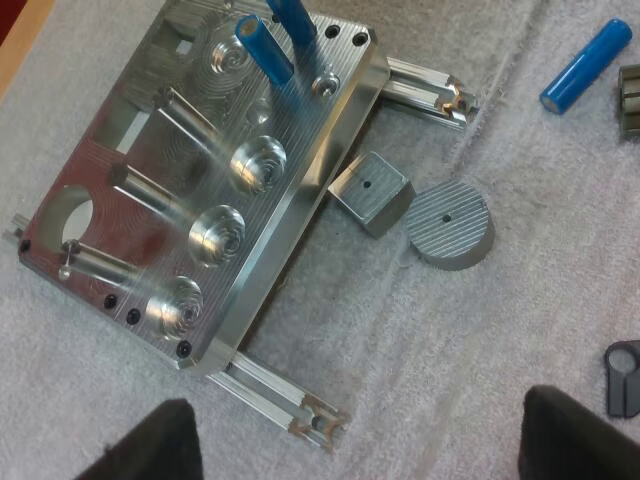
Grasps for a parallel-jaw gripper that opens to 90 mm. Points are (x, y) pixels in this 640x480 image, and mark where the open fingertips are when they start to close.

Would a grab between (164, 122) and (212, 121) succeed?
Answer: Yes

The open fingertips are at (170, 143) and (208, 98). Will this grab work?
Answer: Yes

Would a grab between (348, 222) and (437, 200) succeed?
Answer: No

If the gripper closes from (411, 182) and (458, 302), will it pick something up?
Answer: No

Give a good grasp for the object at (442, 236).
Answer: [[402, 258], [505, 204]]

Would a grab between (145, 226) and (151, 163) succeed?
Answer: Yes

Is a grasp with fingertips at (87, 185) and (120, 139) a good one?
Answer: No

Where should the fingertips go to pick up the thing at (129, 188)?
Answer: [[132, 217], [164, 168]]

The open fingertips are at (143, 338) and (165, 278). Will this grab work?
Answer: No

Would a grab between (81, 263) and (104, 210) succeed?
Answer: No

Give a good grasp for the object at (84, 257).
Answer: [[89, 293], [115, 239]]

